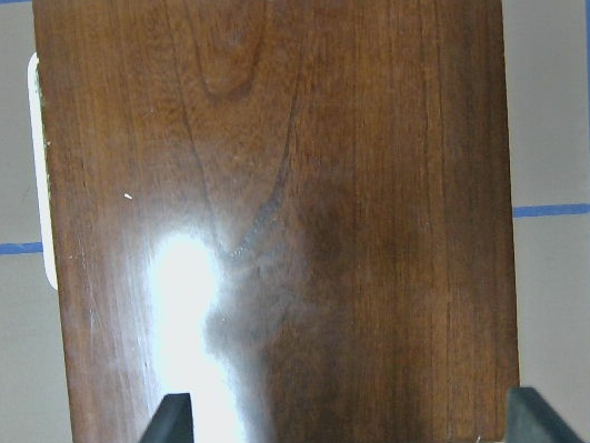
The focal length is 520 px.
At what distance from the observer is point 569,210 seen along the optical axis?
492 mm

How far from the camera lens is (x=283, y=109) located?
28.7cm

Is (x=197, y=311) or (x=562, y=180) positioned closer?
(x=197, y=311)

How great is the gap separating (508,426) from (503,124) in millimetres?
186

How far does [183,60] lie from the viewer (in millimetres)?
287

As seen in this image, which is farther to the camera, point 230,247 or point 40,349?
point 40,349

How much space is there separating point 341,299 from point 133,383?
0.129 m

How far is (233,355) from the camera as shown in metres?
0.296

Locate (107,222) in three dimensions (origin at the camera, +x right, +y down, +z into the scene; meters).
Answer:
(-0.106, 0.001, 0.293)

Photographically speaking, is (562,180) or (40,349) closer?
(562,180)

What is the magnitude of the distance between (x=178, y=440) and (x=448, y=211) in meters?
0.202

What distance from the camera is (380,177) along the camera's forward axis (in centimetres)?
28.7

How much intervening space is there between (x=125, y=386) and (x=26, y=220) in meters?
0.290

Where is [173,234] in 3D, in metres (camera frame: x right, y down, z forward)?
(-0.068, 0.008, 0.293)

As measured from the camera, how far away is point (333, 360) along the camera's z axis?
294 millimetres

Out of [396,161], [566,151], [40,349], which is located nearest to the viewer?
[396,161]

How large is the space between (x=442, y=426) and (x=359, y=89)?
197 mm

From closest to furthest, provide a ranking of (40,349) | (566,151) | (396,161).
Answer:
(396,161) → (566,151) → (40,349)

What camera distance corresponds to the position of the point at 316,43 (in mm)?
284

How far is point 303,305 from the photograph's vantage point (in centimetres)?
29.3

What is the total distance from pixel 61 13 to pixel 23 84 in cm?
25.8

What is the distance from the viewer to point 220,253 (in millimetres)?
293

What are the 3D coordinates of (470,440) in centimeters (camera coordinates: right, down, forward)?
(10.0, 12.5, 29.4)
